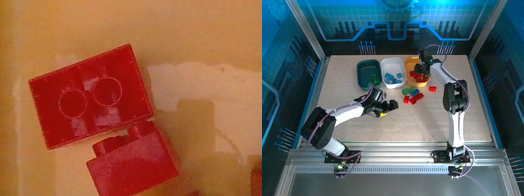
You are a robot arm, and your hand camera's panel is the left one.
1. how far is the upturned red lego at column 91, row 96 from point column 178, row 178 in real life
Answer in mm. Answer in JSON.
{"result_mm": 56}
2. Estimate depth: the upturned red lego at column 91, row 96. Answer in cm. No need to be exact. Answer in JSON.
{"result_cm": 16}
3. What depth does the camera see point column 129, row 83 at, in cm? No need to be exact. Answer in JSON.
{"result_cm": 15}
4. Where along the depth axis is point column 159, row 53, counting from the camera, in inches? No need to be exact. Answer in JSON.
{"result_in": 7}
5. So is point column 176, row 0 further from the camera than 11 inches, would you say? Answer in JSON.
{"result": false}
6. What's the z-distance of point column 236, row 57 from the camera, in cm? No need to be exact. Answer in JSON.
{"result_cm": 17}
